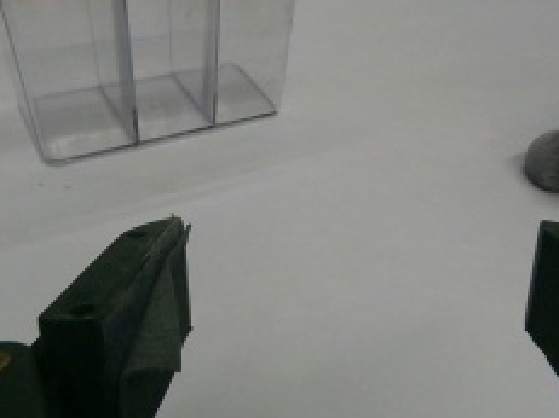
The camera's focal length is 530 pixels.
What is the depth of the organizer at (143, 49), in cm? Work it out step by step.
True size ≈ 12.5 cm
Edges: (10, 51), (286, 51)
Size in the image = 286 - 10 = 276 px
Depth = focal length · true size / size in the image = 530 · 12.5 / 276 = 24.0 cm
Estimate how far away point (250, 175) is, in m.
0.256
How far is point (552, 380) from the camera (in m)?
0.200
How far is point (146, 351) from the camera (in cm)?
7.9
